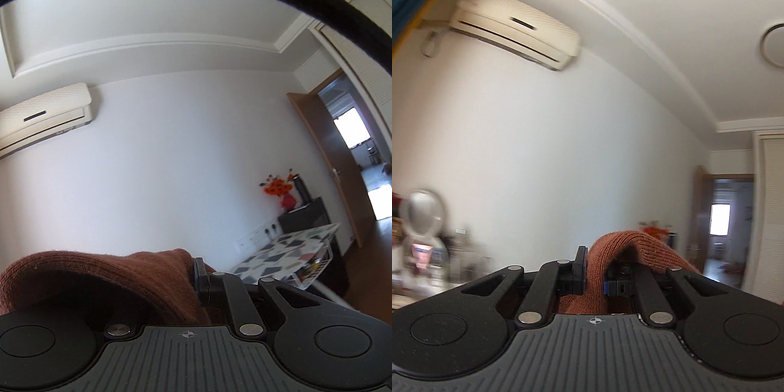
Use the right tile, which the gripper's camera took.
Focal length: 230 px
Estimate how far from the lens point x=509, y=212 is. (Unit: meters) 1.087 m.
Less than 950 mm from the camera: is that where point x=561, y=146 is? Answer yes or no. No.
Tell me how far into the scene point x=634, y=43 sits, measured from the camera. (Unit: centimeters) 137.3 cm.
